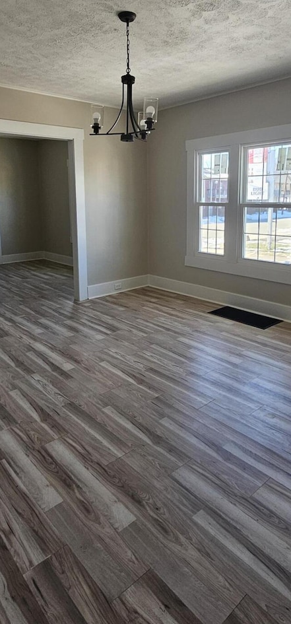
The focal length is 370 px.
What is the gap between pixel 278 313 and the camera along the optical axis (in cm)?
449

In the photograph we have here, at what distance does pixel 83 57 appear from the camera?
10.5ft

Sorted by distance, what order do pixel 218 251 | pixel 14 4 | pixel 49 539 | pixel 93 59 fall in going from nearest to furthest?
1. pixel 49 539
2. pixel 14 4
3. pixel 93 59
4. pixel 218 251

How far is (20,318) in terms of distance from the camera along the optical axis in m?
4.70

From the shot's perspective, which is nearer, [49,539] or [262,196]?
[49,539]

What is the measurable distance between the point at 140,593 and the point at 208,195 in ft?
14.6

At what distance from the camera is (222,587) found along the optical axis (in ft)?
5.16

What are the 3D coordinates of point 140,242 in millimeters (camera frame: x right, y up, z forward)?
(-73, 1158, 6026)

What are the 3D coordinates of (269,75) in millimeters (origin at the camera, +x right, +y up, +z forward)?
(1351, 2578, 3753)

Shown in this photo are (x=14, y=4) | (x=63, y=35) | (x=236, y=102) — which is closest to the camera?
(x=14, y=4)

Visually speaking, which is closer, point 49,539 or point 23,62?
point 49,539

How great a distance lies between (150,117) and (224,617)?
2.89m

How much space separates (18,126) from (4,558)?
13.9 feet

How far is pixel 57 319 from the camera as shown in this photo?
4.64m

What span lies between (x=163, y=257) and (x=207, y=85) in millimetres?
2562

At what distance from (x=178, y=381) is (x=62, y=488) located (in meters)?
1.31

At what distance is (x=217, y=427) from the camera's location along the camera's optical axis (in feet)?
8.32

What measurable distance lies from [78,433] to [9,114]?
147 inches

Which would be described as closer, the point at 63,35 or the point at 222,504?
the point at 222,504

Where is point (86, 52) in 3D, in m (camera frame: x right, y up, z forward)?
(-0.52, 2.30, 3.08)

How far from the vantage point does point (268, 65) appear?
345 centimetres

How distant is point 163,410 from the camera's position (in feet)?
8.96

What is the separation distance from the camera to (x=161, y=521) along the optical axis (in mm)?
1860
